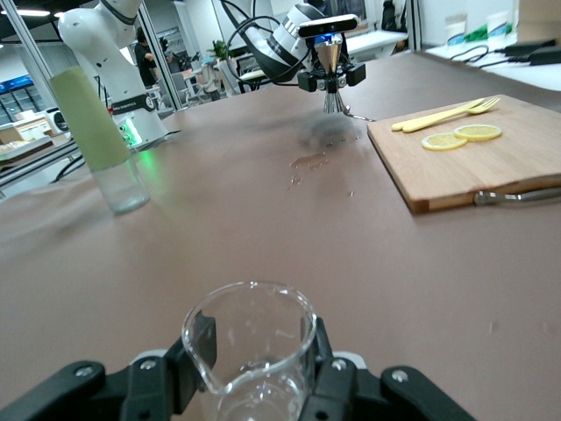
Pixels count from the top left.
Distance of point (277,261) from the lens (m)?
Roughly 0.346 m.
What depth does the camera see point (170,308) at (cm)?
32.2 cm or so.
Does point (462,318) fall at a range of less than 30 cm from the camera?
yes
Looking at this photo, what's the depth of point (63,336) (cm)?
Its depth is about 32.5 cm.
